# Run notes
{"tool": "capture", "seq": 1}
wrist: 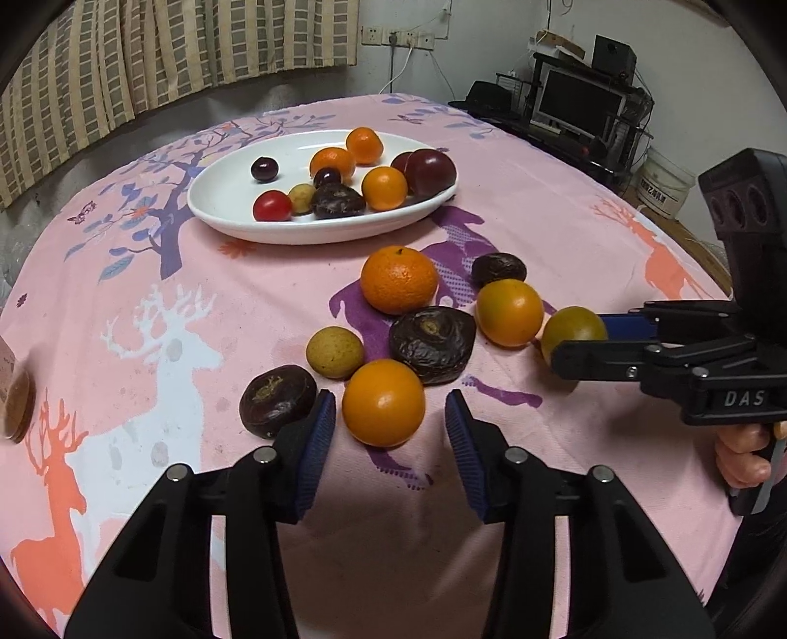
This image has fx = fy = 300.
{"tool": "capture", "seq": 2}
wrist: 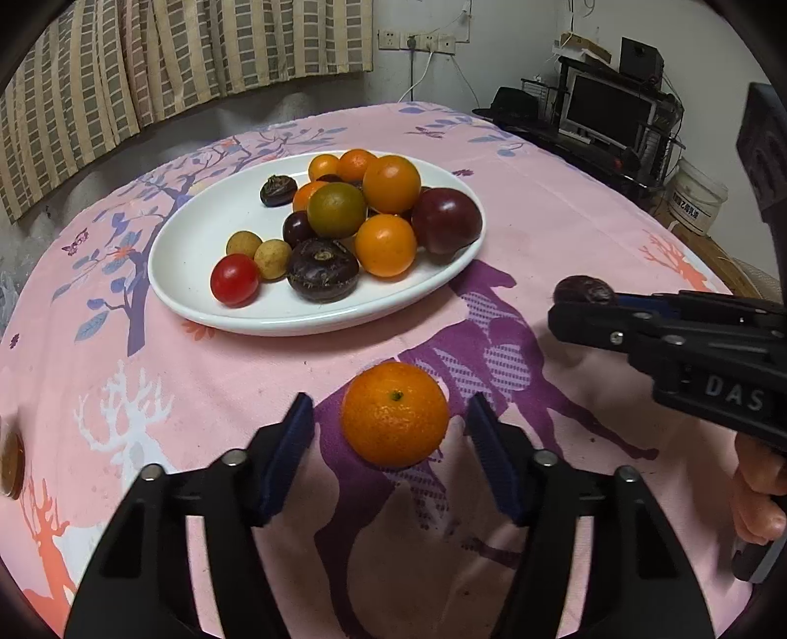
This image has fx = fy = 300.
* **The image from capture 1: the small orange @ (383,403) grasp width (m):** 0.034
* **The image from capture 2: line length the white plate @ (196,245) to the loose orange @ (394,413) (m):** 0.217
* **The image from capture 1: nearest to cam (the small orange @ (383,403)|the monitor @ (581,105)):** small orange
